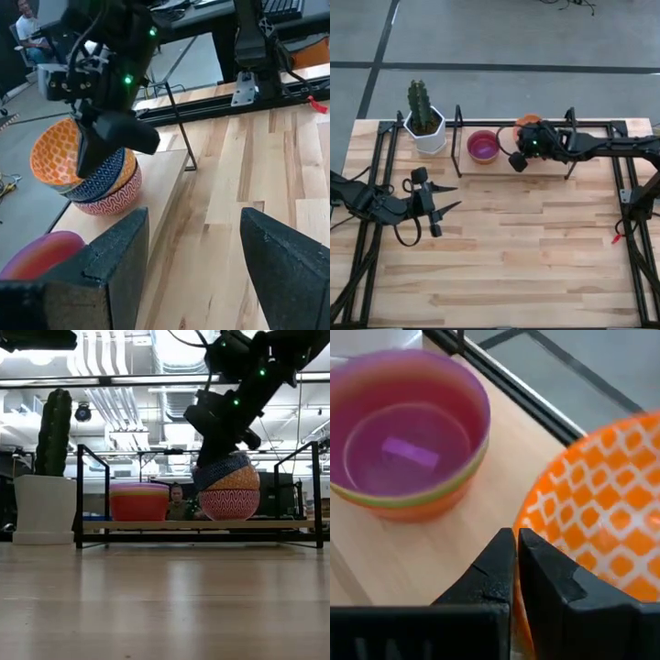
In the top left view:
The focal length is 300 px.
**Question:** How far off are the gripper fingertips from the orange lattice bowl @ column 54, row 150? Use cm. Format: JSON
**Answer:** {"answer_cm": 35.7}

